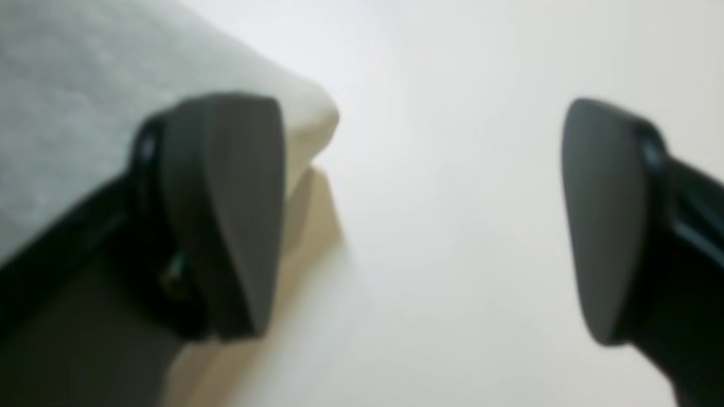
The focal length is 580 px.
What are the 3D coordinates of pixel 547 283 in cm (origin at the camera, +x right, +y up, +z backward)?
(7.7, -3.3, -23.3)

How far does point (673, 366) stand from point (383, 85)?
0.626 ft

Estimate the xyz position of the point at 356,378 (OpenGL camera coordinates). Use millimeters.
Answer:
(-1, -64, -217)

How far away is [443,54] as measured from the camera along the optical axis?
0.257 metres

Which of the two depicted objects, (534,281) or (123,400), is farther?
(534,281)

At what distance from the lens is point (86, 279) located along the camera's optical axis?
74mm

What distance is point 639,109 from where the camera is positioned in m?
0.261

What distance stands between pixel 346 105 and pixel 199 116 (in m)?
0.166

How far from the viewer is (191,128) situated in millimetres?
82

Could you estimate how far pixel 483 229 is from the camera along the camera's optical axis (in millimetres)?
237

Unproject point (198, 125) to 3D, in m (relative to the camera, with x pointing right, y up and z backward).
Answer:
(-0.022, 0.011, -0.082)

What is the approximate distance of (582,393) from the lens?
0.223 metres

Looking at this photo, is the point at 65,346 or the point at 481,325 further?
the point at 481,325

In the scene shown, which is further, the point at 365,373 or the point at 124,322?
the point at 365,373

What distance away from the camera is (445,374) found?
22.0cm

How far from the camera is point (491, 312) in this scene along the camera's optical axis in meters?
0.228

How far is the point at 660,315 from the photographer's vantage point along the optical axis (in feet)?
0.257

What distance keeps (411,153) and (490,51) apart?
2.52 inches

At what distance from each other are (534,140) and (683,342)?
0.608 ft

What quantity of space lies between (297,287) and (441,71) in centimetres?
11.3

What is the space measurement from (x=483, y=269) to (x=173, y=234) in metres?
0.170
